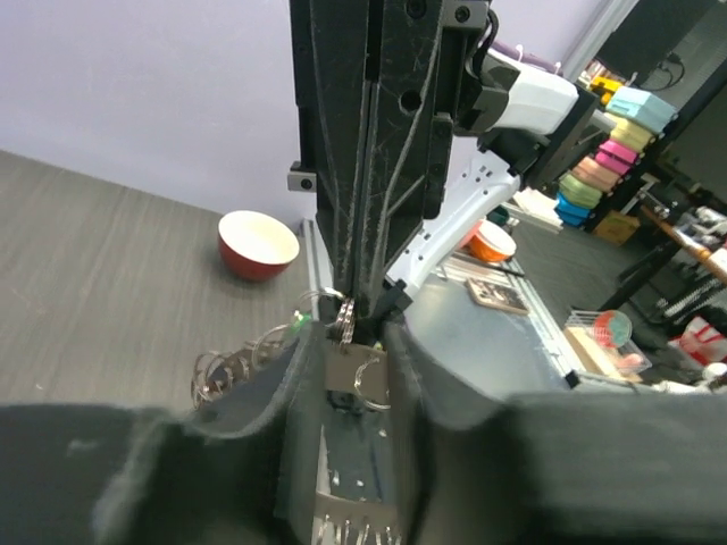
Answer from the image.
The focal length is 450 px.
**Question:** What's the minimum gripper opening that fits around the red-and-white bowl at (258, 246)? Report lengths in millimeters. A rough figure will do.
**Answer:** about 117 millimetres

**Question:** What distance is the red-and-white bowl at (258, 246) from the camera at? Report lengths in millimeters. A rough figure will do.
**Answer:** about 678 millimetres

